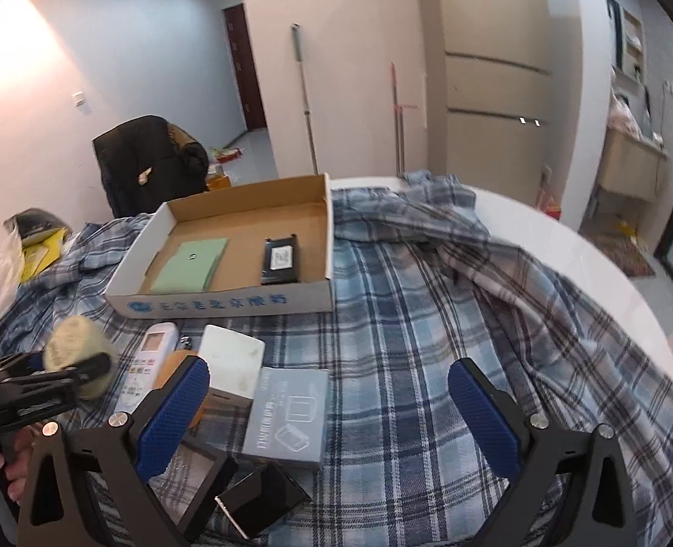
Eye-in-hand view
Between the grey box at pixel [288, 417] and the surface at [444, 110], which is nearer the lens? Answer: the grey box at pixel [288, 417]
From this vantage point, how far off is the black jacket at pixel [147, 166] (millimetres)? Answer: 1179 mm
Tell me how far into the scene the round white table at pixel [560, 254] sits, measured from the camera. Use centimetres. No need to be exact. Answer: 27 cm
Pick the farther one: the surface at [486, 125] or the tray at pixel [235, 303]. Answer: the surface at [486, 125]
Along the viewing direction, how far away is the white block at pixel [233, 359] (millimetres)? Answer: 181 mm
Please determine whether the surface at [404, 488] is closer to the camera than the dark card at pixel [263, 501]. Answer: no
